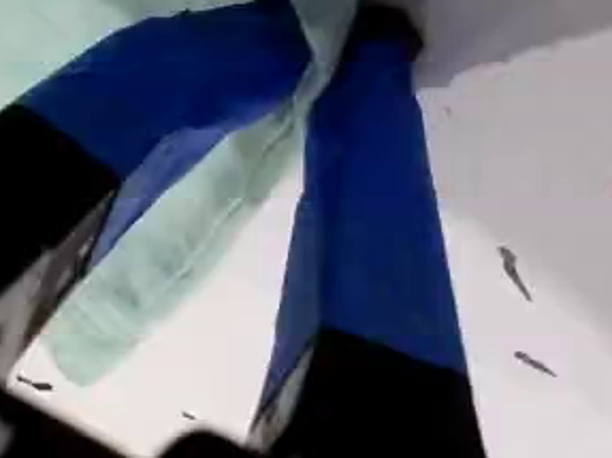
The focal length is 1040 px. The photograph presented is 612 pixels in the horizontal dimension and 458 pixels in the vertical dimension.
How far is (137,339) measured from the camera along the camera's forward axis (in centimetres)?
25.7

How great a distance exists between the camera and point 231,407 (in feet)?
0.854

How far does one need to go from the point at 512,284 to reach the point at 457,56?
4.7 cm

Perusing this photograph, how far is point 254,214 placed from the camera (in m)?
0.212

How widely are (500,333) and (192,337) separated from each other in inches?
3.16

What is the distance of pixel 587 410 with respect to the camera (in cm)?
20.2

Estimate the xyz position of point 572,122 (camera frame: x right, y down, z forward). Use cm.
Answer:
(4.2, -1.7, 16.5)

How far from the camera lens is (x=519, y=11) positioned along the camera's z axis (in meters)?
0.157

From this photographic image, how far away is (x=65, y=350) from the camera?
0.276m

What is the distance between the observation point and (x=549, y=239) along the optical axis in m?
0.182

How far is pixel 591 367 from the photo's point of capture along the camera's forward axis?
196 millimetres

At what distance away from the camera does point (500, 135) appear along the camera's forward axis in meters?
0.173

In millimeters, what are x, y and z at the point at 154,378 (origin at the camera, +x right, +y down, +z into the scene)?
(-38, 37, 269)

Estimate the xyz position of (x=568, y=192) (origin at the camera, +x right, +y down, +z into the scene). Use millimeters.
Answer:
(44, -6, 174)
